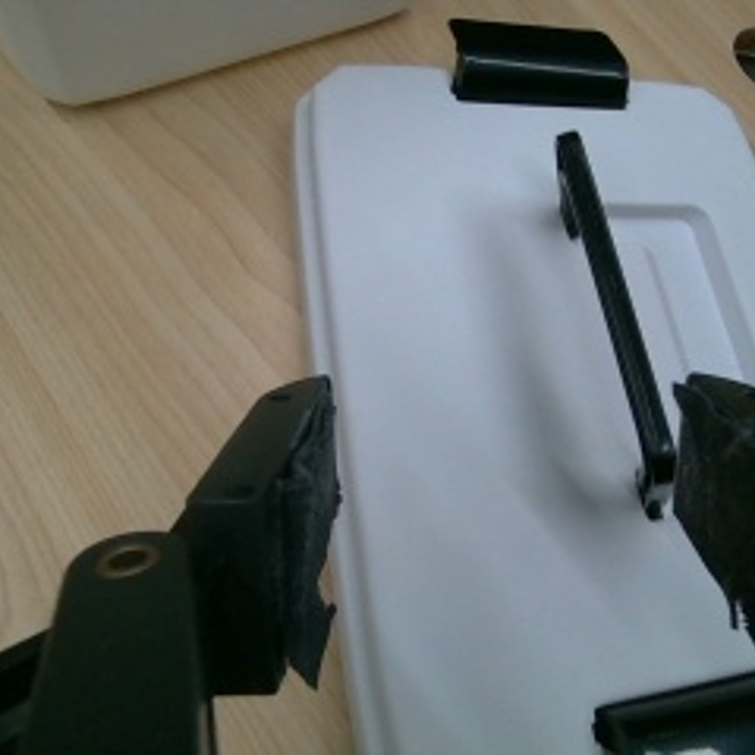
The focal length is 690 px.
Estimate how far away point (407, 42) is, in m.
0.290
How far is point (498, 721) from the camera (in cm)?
16.5
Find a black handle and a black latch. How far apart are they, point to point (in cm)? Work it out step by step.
Black handle: pixel (611, 322), depth ~ 17.9 cm
Black latch: pixel (539, 61), depth ~ 25.1 cm
Gap across the image ~ 10.3 cm
Depth gap = 25.1 - 17.9 = 7.2 cm
Straight-line distance = sqrt(gap across the image**2 + depth gap**2) = sqrt(10.3**2 + 7.2**2) = 12.6 cm
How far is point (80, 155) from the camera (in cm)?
22.9
